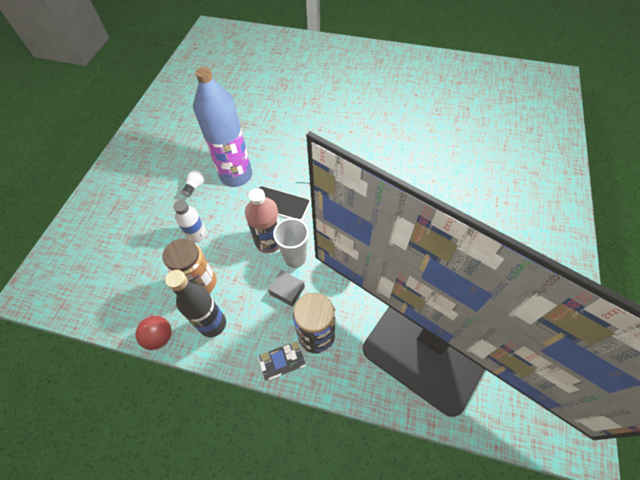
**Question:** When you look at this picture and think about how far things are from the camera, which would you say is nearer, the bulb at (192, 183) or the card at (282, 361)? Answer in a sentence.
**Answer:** The closer one is the card.

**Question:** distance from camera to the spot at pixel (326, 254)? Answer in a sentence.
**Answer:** It's about 74.1 cm away.

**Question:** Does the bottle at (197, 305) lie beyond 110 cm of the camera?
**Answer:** no

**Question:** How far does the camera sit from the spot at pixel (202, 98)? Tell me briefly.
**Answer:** Close to 79.6 cm.

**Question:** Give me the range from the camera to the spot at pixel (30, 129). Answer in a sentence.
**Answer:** The spot at pixel (30, 129) sits about 200.5 cm away.

